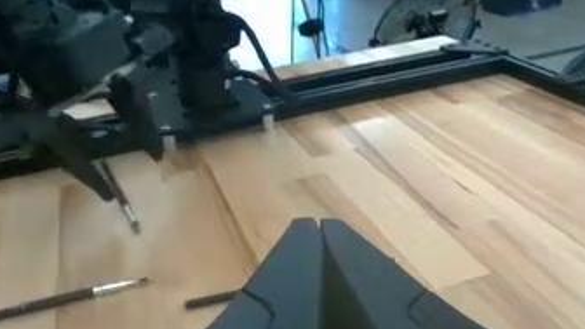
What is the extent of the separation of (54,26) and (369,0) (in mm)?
4188

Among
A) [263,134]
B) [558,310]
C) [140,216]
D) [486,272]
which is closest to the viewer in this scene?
[558,310]

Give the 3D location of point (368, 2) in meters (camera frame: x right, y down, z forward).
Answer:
(0.565, -1.226, 4.274)

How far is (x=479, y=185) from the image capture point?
47.1 centimetres

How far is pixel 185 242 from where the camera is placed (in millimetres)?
423

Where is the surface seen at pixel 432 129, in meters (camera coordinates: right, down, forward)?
(0.139, -0.035, 0.573)

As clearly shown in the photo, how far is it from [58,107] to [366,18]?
11.930 ft

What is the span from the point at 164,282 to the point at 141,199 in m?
0.12

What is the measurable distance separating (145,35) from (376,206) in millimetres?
233

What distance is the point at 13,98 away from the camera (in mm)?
399

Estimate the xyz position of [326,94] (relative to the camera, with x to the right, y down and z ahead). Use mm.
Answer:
(37, -79, 636)

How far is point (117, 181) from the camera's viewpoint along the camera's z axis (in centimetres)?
51.8

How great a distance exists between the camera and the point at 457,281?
367 millimetres

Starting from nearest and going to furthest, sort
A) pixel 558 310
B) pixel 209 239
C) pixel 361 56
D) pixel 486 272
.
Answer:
pixel 558 310 → pixel 486 272 → pixel 209 239 → pixel 361 56

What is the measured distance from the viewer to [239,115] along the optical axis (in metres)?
0.59

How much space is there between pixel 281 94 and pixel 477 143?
218 millimetres

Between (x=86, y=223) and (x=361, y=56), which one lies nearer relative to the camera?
(x=86, y=223)

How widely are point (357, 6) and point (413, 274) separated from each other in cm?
400.2

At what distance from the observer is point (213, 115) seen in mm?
589

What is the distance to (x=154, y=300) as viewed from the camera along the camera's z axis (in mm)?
368

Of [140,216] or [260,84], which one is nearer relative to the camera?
[140,216]

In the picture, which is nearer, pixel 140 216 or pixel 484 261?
pixel 484 261

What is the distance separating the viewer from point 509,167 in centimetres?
49.4
